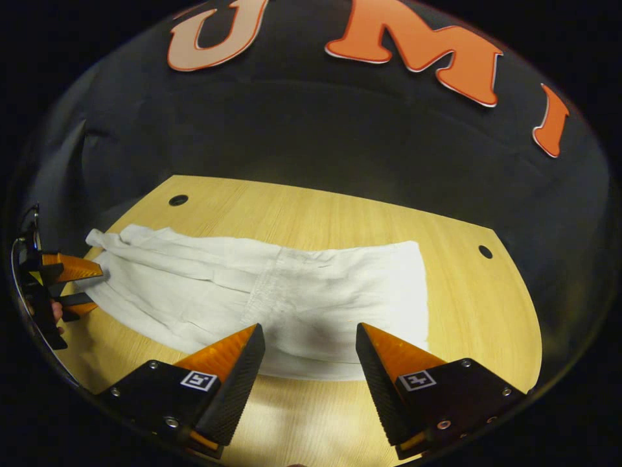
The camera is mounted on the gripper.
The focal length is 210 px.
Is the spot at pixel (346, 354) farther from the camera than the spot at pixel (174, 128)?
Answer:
no
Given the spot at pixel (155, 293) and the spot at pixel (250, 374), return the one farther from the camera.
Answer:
the spot at pixel (155, 293)
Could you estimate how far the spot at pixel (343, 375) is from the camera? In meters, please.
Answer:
0.191m
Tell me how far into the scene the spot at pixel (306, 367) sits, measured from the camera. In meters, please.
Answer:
0.196m
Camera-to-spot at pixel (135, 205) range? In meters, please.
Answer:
0.436m
